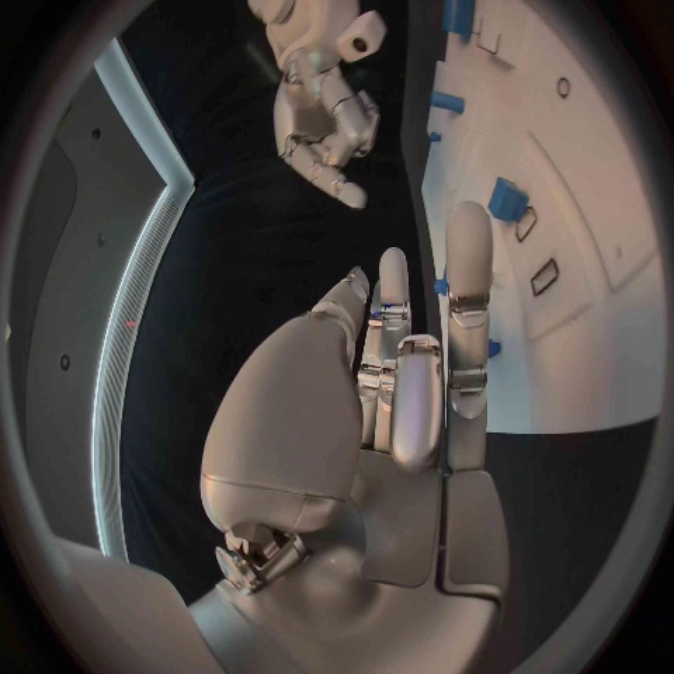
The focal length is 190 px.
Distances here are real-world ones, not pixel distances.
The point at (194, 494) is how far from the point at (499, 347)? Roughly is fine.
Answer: 98 cm
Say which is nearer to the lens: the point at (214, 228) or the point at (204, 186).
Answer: the point at (214, 228)
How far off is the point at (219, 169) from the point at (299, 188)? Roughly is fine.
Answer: 80 cm
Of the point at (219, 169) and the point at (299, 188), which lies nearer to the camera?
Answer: the point at (299, 188)
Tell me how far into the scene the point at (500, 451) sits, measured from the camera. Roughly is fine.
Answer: 12 cm
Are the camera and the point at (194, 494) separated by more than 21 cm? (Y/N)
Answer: Y
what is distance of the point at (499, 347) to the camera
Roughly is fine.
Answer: 13 cm
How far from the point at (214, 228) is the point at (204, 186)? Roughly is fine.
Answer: 52 cm
